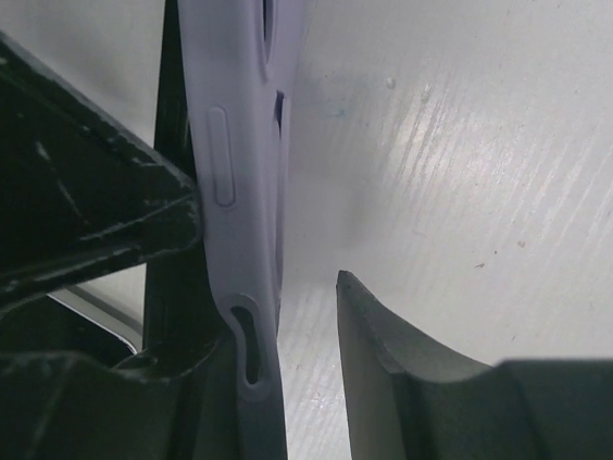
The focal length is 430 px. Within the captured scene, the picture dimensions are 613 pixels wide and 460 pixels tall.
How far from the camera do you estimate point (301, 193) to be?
0.153m

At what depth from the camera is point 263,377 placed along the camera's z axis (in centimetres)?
10.2

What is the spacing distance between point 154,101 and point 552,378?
0.469 feet

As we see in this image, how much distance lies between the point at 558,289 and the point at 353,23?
123 millimetres

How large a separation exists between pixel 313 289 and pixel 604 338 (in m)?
0.117

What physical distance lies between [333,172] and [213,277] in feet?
0.231

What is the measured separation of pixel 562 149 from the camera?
144 mm

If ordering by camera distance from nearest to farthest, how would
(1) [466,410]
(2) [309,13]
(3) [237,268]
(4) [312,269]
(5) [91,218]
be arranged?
1. (1) [466,410]
2. (5) [91,218]
3. (3) [237,268]
4. (2) [309,13]
5. (4) [312,269]

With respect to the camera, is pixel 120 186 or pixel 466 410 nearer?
pixel 466 410

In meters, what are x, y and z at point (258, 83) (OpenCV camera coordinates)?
(-0.010, -0.030, 0.086)

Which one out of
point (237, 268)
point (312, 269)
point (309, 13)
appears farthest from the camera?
point (312, 269)

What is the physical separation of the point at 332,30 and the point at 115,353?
0.490 ft

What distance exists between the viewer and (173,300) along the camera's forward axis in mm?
101

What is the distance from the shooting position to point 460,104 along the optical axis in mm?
140

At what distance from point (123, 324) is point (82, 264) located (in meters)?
0.120

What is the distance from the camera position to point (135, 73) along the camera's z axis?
0.463ft

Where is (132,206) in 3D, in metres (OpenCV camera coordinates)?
(-0.030, -0.004, 0.072)

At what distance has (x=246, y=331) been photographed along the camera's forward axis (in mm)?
100

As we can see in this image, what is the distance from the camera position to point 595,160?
0.144m

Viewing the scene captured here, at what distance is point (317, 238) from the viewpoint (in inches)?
6.24

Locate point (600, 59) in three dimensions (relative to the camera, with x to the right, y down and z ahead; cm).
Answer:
(9.3, -5.4, 13.4)

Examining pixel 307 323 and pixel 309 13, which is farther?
pixel 307 323
